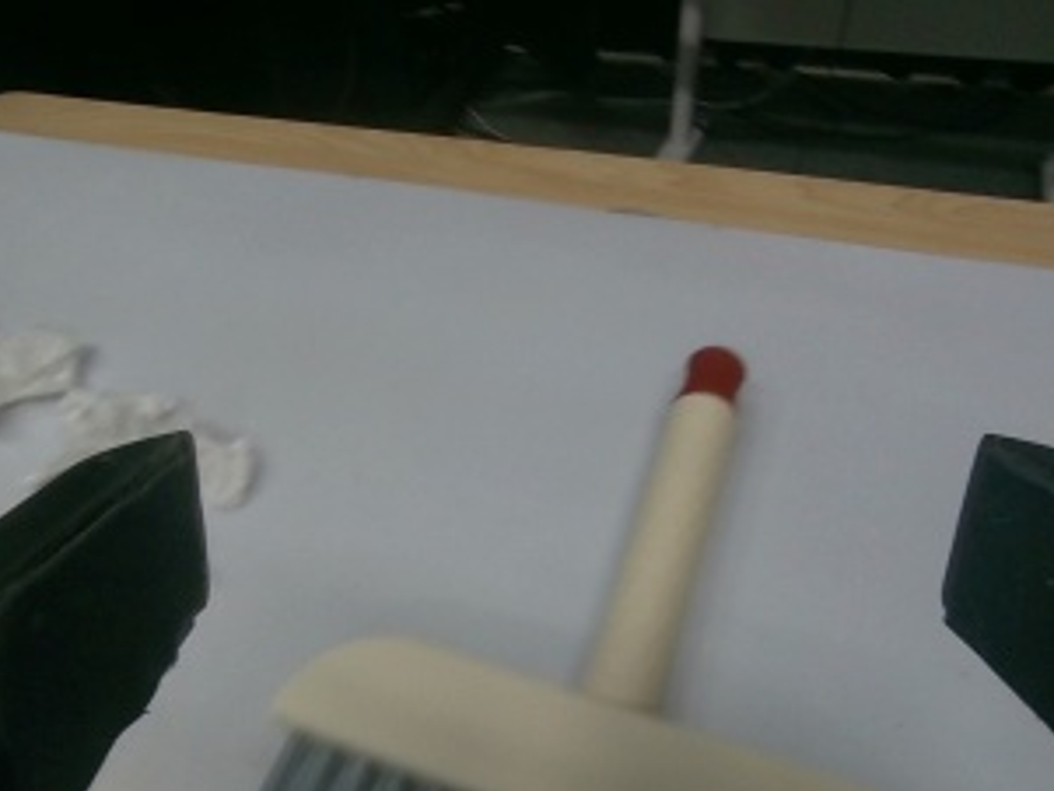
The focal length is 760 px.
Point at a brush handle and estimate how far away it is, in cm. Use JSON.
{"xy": [628, 673], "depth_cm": 20.9}
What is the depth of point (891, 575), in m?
0.23
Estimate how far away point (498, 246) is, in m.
0.37
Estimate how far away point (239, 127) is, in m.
0.54
